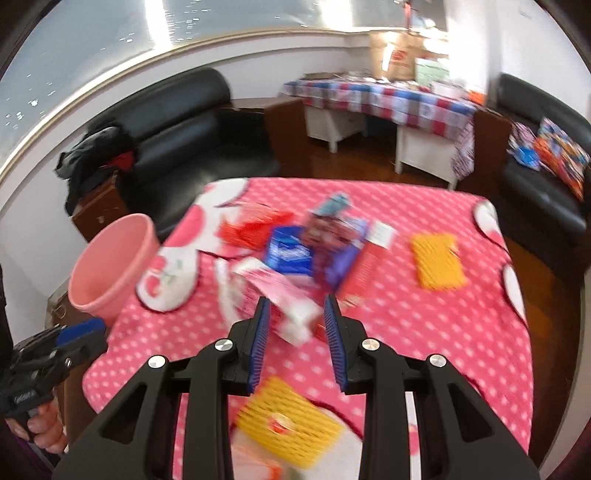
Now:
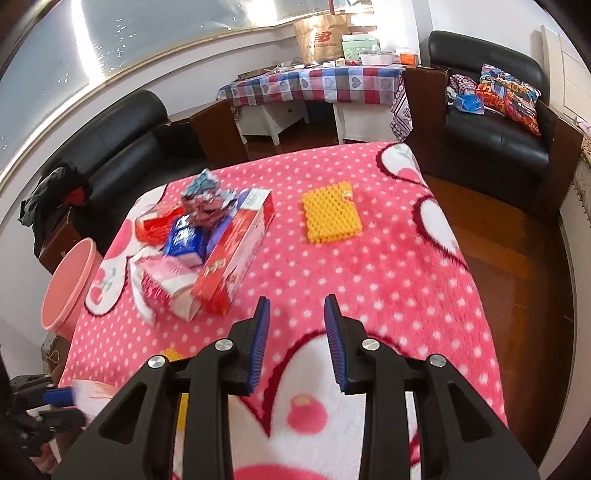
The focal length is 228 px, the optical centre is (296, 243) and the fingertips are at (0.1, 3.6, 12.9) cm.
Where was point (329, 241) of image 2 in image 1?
[436, 289]
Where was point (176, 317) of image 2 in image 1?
[281, 340]
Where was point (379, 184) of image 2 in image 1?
[473, 241]
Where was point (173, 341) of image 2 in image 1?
[272, 365]
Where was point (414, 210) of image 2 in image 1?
[499, 273]
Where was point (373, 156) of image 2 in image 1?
[468, 211]
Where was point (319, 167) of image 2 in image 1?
[423, 209]
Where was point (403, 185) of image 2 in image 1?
[491, 246]
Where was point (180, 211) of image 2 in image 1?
[281, 220]
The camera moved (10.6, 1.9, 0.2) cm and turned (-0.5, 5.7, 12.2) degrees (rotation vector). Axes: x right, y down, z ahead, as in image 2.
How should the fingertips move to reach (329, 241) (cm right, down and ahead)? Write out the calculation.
In image 1: (436, 289)
Lens distortion: too large to triangulate
Depth by eye ~ 22.9 cm
Right of the camera = (x - centre x) * depth / focal length = (329 - 296) * 22.9 / 228 = 3.3 cm
Down from the camera = (y - centre y) * depth / focal length = (241 - 243) * 22.9 / 228 = -0.2 cm
Offset = (right, down, depth) - fingertips = (3.3, -0.2, 22.9) - (0.1, 3.6, 12.9) = (3.2, -3.8, 10.0) cm
Would the fingertips close on that exact spot? no
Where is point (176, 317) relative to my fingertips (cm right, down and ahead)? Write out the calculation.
In image 1: (281, 340)
Lens distortion: too large to triangulate
Depth by eye ~ 20.7 cm
Right of the camera ~ -12.6 cm
Down from the camera ~ 7.7 cm
Offset = (right, down, depth) - fingertips = (-12.6, 7.7, 20.7) - (0.1, 3.6, 12.9) = (-12.7, 4.1, 7.8) cm
Would the fingertips close on that exact spot? no
